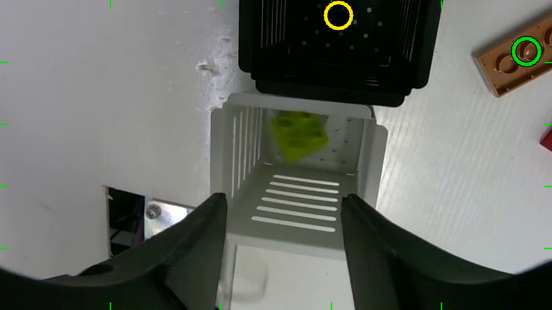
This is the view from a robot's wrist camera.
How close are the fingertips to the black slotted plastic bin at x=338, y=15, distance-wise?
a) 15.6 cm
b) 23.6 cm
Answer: a)
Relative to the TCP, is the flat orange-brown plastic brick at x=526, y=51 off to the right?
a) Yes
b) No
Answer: a)
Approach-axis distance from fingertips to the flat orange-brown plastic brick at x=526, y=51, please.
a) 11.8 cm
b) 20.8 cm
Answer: a)
